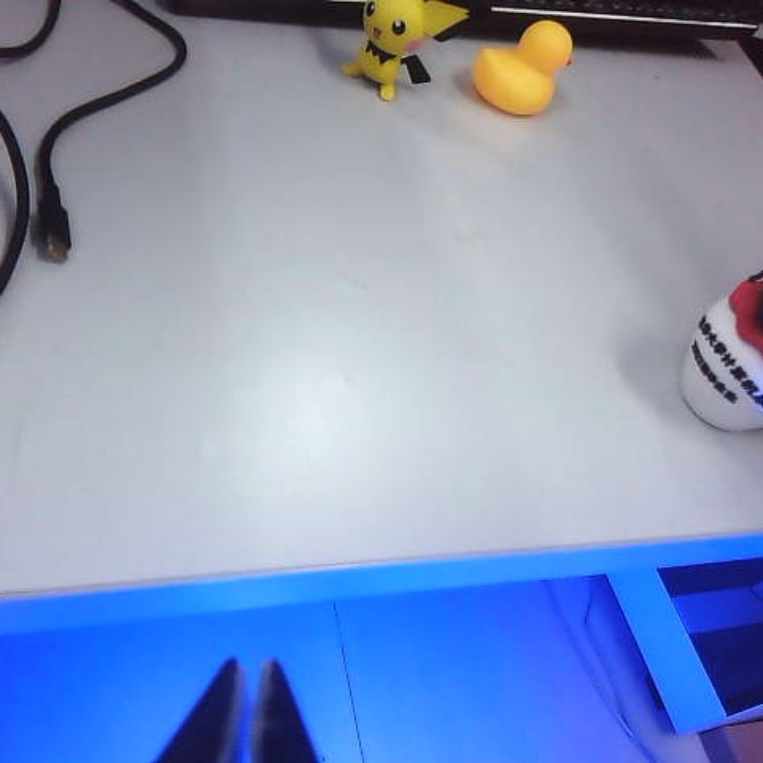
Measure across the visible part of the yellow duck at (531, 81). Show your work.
True size: about 3.5 cm
Edges: (516, 48), (544, 107)
Size in pixels = sqrt((544 - 516)^2 + (107 - 48)^2) = 65 px
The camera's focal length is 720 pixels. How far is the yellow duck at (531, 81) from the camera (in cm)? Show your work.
Distance = focal length * true size / size in pixels = 720 * 3.5 / 65 = 38.8 cm
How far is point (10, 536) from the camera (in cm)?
19.1
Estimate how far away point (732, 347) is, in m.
0.27
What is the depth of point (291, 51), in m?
0.39
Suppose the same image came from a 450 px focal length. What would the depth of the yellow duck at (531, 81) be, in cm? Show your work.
Distance = focal length * true size / size in pixels = 450 * 3.5 / 65 = 24.2 cm
